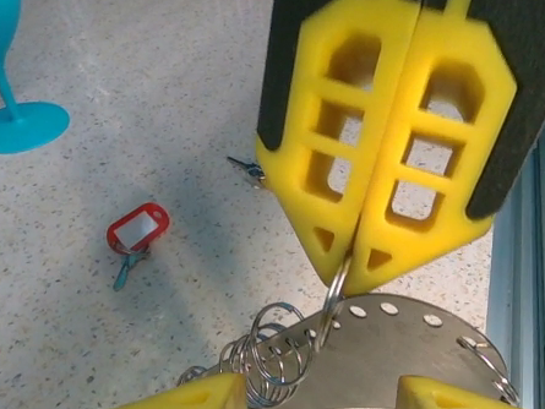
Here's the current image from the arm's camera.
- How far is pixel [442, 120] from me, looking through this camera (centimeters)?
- 8 cm
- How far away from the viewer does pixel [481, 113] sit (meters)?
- 0.08 m
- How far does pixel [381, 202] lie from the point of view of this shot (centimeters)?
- 9 cm
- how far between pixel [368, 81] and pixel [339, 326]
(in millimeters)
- 55 mm
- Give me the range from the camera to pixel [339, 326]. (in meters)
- 0.11 m
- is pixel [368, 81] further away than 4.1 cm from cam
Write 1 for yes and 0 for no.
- 1
